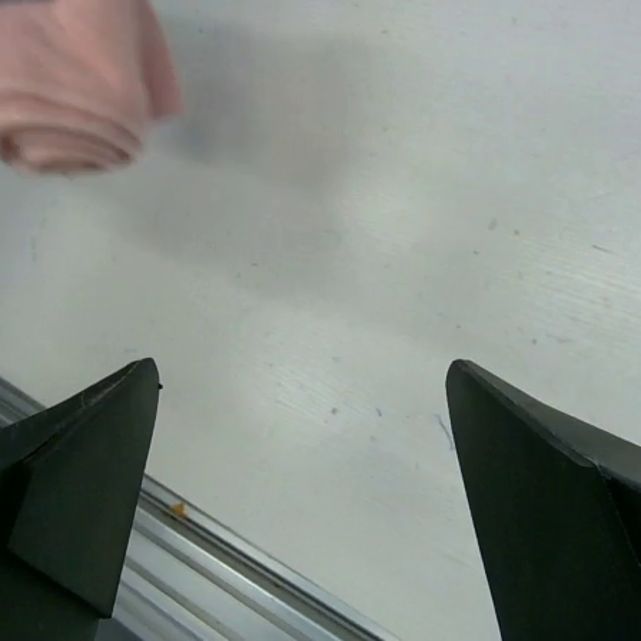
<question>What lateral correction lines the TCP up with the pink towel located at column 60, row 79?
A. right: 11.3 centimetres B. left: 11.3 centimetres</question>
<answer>B</answer>
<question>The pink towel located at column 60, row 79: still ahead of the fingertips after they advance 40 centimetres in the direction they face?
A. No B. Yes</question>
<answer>A</answer>
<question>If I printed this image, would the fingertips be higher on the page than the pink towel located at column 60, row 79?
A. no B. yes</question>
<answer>A</answer>
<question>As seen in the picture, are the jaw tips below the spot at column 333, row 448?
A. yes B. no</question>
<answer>B</answer>
